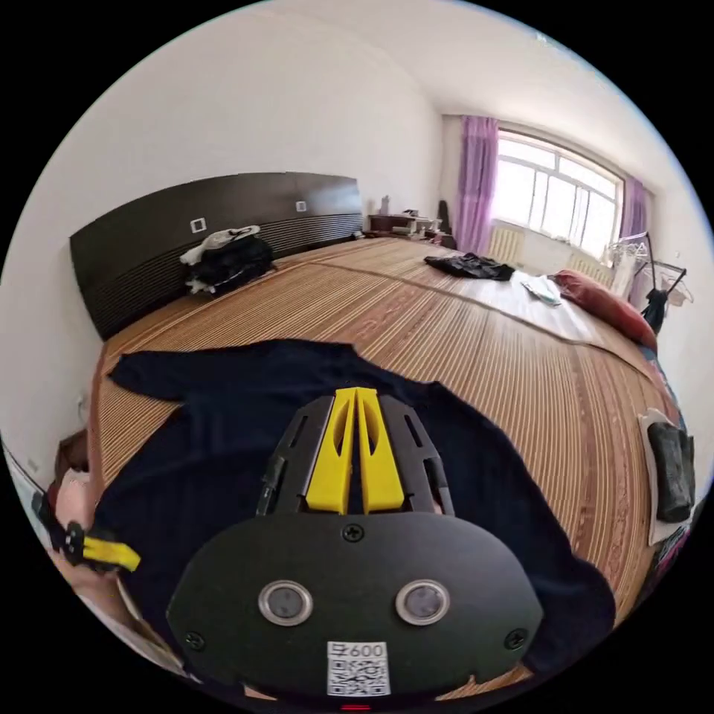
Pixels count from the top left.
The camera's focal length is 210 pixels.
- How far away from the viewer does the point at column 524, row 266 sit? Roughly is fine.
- Roughly 312 cm
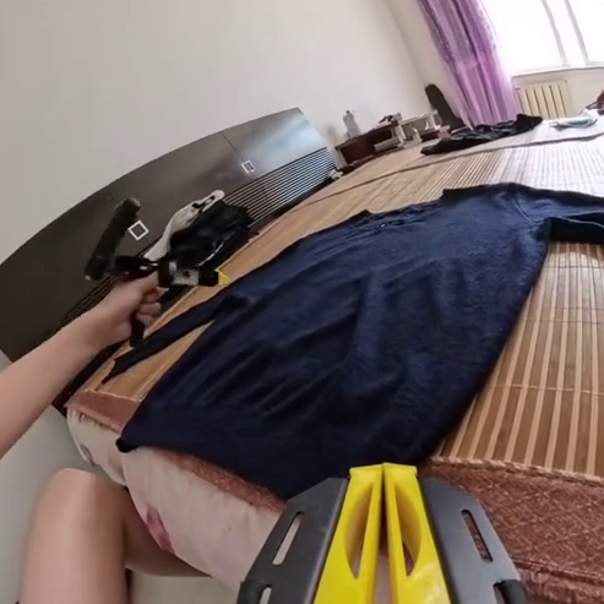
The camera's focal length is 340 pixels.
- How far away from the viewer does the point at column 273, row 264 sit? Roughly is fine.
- Roughly 91 cm
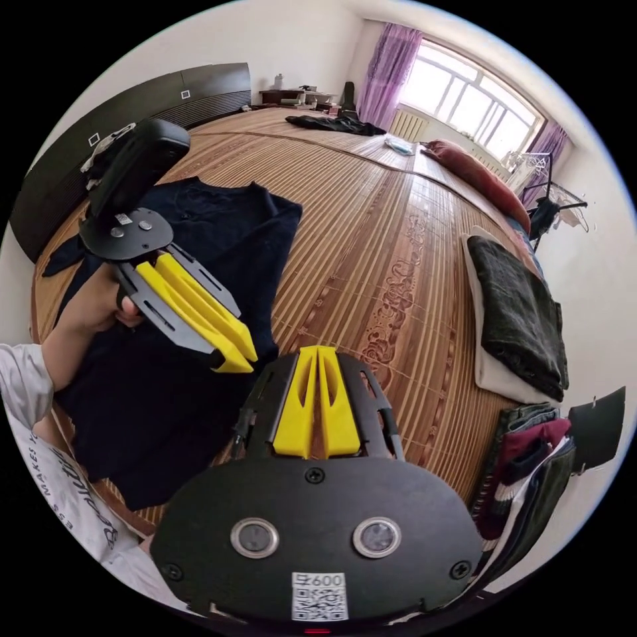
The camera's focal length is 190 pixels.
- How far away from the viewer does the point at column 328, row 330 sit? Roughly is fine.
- Roughly 25 cm
